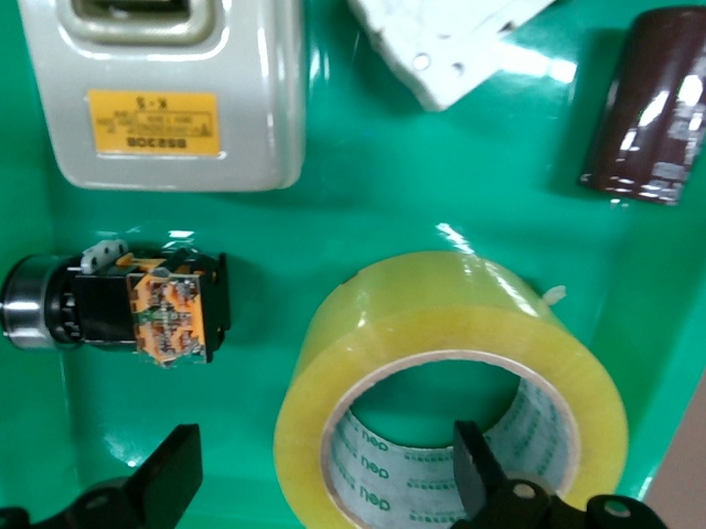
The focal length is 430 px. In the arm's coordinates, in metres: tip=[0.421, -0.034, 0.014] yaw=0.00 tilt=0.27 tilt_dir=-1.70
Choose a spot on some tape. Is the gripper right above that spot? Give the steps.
Tape: pixel (447, 376)
Going straight down, the gripper lands at: (329, 430)
Gap right in the image ≈ 0.048 m
Gap up in the image ≈ 0.009 m
Image right, in the arm's axes = (cos(yaw), sin(yaw)) = (cos(0.00), sin(0.00)) = (1.000, 0.000)
Image up, in the arm's axes = (-sin(yaw), cos(yaw)) = (0.000, 1.000)
Move = gap right × image right + gap up × image up = 0.048 × (1.000, 0.000) + 0.009 × (0.000, 1.000) = (0.048, 0.009) m
Goal = tip + move = (0.421, -0.034) + (0.048, 0.009) = (0.469, -0.025) m
Distance to move = √(0.048² + 0.009²) = 0.049 m
Lined up (within 0.02 m)? 0.049 ≥ 0.02, so no
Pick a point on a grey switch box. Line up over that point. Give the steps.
Grey switch box: pixel (166, 88)
Going straight down, the gripper lands at: (329, 430)
Gap right in the image ≈ -0.030 m
Gap up in the image ≈ 0.121 m
Image right, in the arm's axes = (cos(yaw), sin(yaw)) = (cos(0.00), sin(0.00)) = (1.000, 0.000)
Image up, in the arm's axes = (-sin(yaw), cos(yaw)) = (0.000, 1.000)
Move = gap right × image right + gap up × image up = -0.030 × (1.000, 0.000) + 0.121 × (0.000, 1.000) = (-0.030, 0.121) m
Goal = tip + move = (0.421, -0.034) + (-0.030, 0.121) = (0.391, 0.087) m
Distance to move = √((-0.030)² + 0.121²) = 0.125 m
Lined up already (within 0.02 m)? 0.125 ≥ 0.02, so no
